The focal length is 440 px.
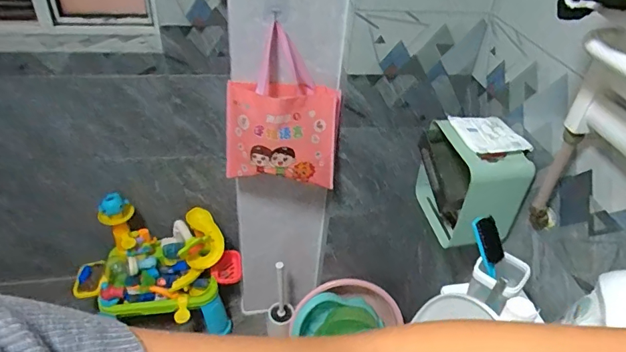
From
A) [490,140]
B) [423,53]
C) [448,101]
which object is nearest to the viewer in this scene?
[490,140]

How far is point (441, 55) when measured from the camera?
3.225ft

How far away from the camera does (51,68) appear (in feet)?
3.56

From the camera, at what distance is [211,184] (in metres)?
1.40

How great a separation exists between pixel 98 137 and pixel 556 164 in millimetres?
1148

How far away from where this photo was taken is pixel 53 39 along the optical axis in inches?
46.37

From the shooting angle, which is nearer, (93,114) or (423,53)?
(423,53)

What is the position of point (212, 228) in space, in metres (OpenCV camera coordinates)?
(-0.322, 0.168, 1.402)

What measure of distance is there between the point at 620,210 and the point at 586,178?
0.243ft

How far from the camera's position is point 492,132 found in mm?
857

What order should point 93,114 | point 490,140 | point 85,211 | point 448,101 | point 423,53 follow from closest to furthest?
point 490,140
point 423,53
point 448,101
point 93,114
point 85,211

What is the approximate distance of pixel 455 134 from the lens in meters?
0.87

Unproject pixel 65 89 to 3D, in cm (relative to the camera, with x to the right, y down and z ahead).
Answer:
(-63.5, -22.3, 112.5)

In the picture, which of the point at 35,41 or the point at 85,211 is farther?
the point at 85,211

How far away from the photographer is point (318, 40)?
38.91 inches

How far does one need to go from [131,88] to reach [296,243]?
25.74 inches

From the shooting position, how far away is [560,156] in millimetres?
710

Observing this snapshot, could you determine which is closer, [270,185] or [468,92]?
[468,92]

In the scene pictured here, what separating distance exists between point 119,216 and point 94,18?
567mm

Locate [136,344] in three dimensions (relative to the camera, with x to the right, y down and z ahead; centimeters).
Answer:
(-8.8, 8.4, 21.8)

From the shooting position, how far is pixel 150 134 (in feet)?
4.18

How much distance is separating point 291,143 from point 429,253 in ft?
1.84

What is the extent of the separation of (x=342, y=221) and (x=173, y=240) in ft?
1.86
